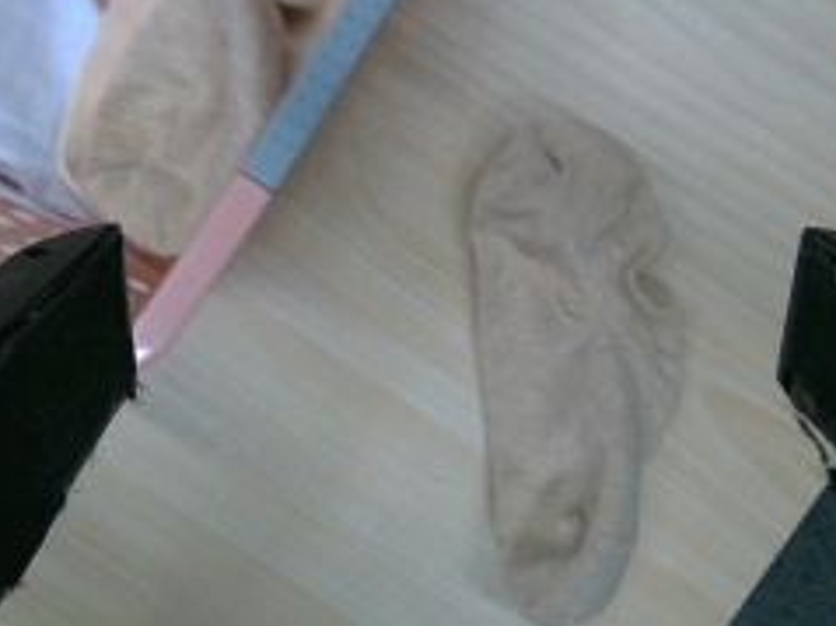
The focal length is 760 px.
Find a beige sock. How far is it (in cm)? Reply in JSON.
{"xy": [575, 309], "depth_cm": 27.5}
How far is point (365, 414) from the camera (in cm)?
28.3
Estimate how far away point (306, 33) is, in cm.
26.5
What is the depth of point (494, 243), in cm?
27.4
